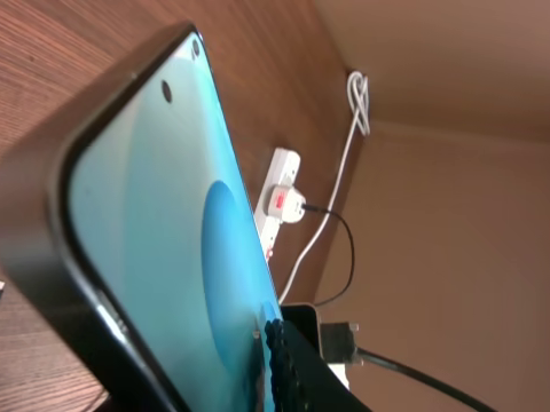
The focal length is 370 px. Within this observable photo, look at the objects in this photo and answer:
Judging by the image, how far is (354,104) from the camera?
31.13 inches

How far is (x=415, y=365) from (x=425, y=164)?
1.434 ft

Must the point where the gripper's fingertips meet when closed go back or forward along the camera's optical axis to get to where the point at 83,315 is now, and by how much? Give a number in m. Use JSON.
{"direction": "back", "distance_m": 0.051}

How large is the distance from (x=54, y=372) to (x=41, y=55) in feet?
0.87

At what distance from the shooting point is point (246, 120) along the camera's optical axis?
0.47 metres

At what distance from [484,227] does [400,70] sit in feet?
1.23

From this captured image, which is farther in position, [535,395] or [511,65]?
[535,395]

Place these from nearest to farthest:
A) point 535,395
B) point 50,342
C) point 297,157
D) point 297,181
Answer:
1. point 50,342
2. point 297,157
3. point 297,181
4. point 535,395

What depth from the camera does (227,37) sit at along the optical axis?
15.77 inches

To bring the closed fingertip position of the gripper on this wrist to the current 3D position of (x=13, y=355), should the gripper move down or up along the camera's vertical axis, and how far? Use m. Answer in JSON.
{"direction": "down", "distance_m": 0.084}

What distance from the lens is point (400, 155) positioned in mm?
895

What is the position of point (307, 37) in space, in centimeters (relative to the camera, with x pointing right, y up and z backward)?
(4.7, 25.0, -55.5)

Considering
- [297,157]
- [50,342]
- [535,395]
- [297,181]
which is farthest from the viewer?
[535,395]

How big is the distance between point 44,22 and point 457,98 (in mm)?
699

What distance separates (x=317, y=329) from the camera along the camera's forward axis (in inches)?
8.31

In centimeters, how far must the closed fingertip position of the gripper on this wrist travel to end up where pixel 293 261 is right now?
64.0

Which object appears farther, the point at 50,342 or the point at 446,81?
the point at 446,81

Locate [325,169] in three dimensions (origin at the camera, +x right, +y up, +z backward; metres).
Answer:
(0.099, 0.072, -0.754)

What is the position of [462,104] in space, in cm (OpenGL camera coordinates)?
(35.7, 19.5, -74.2)

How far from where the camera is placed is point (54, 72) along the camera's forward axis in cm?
24.9

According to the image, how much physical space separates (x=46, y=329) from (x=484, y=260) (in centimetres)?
79.2

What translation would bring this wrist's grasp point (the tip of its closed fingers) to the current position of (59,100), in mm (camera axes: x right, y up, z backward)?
(-148, 111, -162)

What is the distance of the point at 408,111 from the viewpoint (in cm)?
82.9

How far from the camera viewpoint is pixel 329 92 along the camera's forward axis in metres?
0.67

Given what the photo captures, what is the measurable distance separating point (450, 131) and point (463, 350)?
18.30 inches

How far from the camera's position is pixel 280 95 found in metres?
0.53

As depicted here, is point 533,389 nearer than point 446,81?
No
